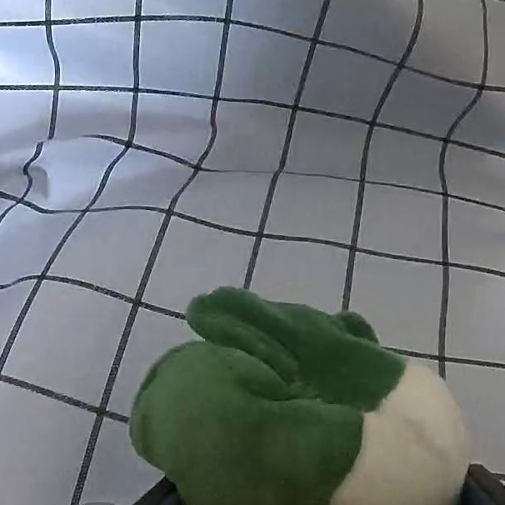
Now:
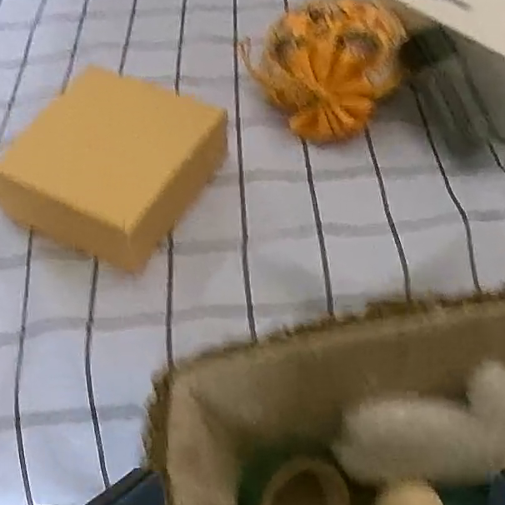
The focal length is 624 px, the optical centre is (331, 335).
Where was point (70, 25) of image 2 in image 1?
hidden
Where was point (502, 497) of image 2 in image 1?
on the gripper
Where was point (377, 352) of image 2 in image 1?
out of view
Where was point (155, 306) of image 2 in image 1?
out of view
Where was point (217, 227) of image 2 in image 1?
out of view
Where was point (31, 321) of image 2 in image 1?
out of view
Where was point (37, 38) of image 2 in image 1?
hidden
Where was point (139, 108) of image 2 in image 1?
out of view
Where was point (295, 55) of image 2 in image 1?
out of view
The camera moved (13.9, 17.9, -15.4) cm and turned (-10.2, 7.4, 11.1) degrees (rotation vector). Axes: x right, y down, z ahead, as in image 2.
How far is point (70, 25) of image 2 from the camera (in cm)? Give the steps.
In image 1: hidden, so can't triangulate
Estimated depth ≈ 34.5 cm
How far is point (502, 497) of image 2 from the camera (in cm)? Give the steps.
In image 1: it moves with the camera, so can't triangulate
Estimated depth ≈ 12.3 cm
